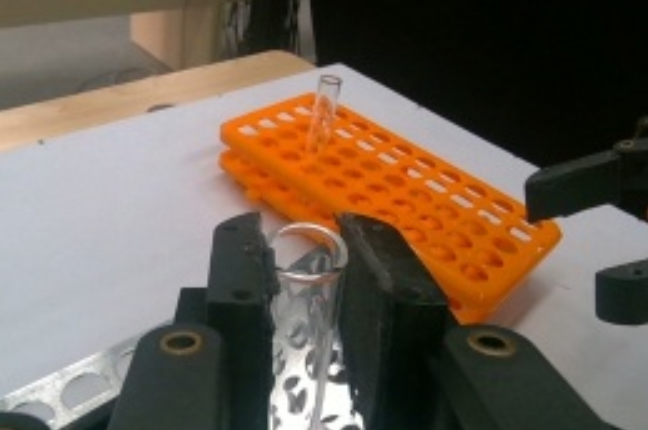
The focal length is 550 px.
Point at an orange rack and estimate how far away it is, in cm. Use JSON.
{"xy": [379, 178], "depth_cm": 40.3}
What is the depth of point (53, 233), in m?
0.383
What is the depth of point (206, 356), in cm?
7.1
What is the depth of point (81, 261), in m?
0.367
